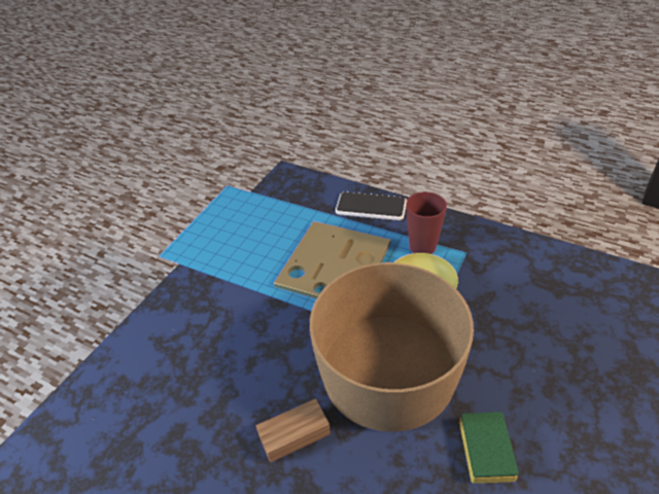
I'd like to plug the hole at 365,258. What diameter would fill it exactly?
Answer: 0.036 m
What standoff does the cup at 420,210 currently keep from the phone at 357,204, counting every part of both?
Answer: 0.063 m
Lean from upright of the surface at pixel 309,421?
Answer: 90°
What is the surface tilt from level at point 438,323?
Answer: 83°
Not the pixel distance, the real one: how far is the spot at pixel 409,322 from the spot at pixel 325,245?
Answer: 0.242 m
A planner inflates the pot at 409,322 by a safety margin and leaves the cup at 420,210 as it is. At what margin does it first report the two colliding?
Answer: 0.140 m
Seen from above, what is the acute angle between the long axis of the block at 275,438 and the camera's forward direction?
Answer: 68°
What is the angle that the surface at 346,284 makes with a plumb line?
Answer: 3°
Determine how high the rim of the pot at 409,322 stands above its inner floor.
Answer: 0.121 m
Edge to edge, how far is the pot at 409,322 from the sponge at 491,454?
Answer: 0.026 m
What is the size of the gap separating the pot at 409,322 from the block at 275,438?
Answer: 0.022 m
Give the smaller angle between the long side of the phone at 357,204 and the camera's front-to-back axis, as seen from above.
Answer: 75°
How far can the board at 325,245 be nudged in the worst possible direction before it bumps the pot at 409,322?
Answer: 0.025 m
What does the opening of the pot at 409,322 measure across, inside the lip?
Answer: 0.228 m
